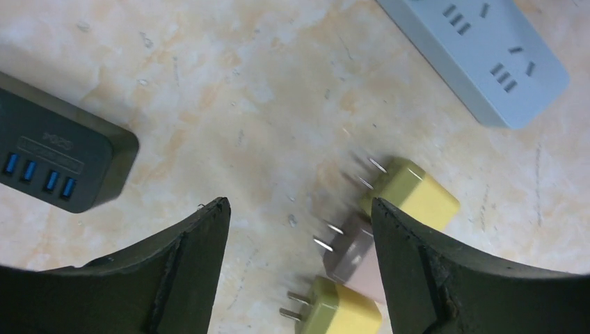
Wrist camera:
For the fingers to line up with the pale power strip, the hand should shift 96 mm right.
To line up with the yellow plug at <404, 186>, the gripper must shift right.
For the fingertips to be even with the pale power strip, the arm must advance 76 mm.
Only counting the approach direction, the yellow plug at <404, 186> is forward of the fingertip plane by 24 mm.
